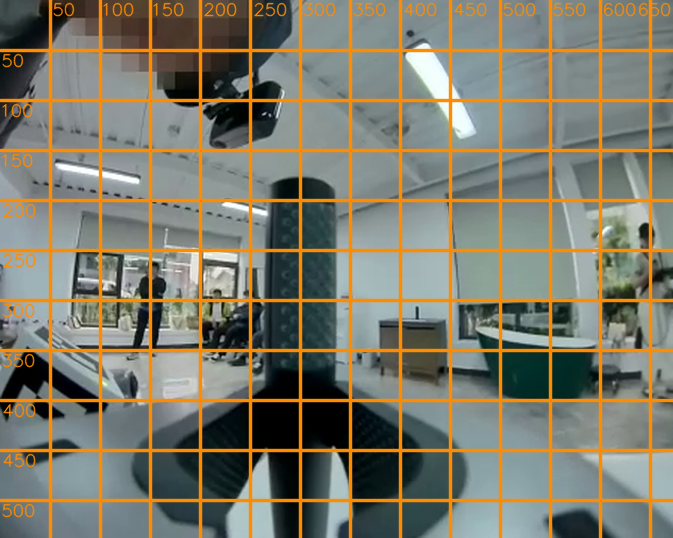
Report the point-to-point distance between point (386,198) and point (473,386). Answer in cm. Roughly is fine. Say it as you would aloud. two hundred eighty-five centimetres
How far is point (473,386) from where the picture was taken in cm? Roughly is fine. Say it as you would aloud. two hundred twenty-six centimetres
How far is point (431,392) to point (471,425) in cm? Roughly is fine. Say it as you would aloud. seventy-five centimetres
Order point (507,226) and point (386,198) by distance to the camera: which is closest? point (507,226)
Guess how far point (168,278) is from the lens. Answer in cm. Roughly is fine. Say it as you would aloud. three hundred seventy-four centimetres
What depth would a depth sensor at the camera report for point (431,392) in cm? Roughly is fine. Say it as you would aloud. two hundred twenty-three centimetres
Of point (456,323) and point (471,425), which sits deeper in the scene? point (456,323)
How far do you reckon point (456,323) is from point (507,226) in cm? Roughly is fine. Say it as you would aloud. one hundred forty-two centimetres
